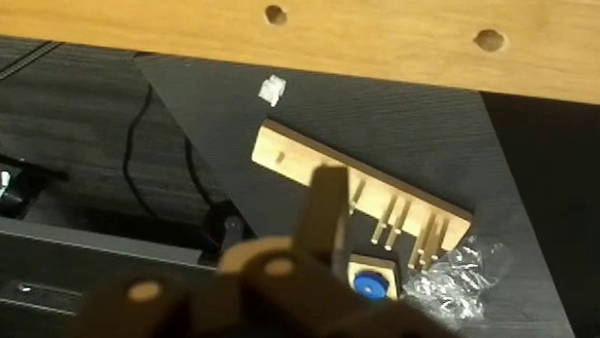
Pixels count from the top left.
Which one's further back, the point at (x=172, y=200) or the point at (x=121, y=71)?
Answer:
the point at (x=172, y=200)
Camera distance of the point at (x=544, y=133)?
Answer:
721 millimetres
How far is the point at (x=121, y=71) from the point at (x=549, y=118)?
Answer:
953 millimetres
What distance is the point at (x=102, y=25) from the camera at?
Answer:
319 millimetres
Camera distance of the point at (x=160, y=86)?
Answer:
728 millimetres
Based on this photo, what's the distance between the point at (x=156, y=6) and the point at (x=102, y=25)?
Answer:
32 millimetres
